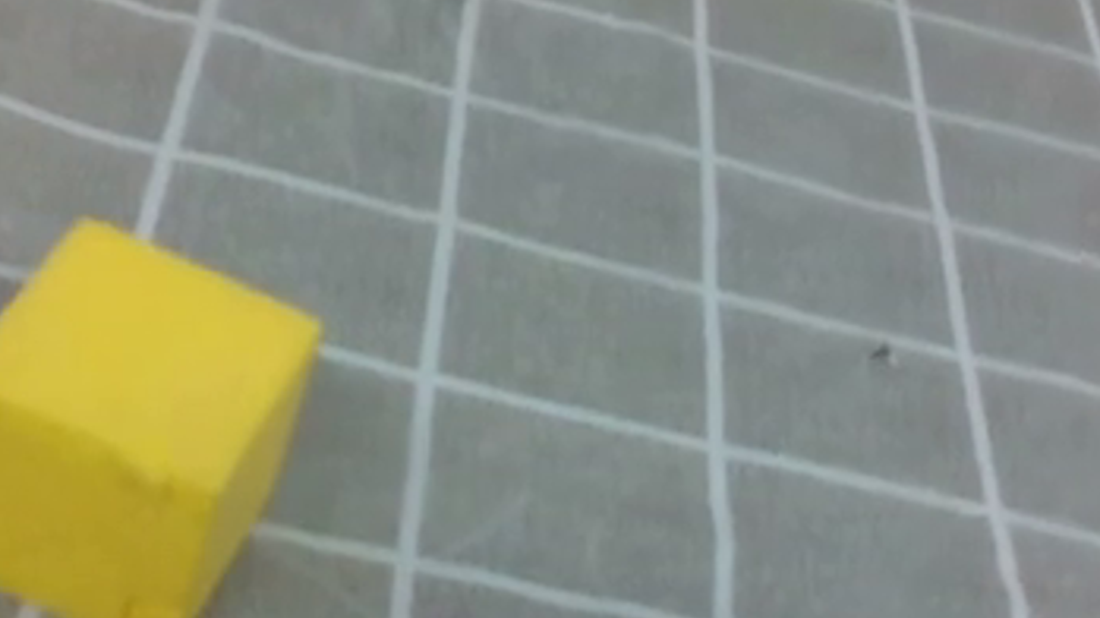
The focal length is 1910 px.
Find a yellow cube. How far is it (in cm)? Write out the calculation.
Location: (118, 436)
Opposite edges: (33, 603), (190, 262)
Span in the image = sqrt((190 - 33)^2 + (603 - 262)^2) = 375 px
Real span ≈ 4.7 cm
Depth = focal length * real span / span in the image = 1910 * 4.7 / 375 = 23.9 cm
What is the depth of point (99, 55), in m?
0.323
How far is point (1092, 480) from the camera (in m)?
0.319
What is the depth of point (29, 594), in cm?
24.0
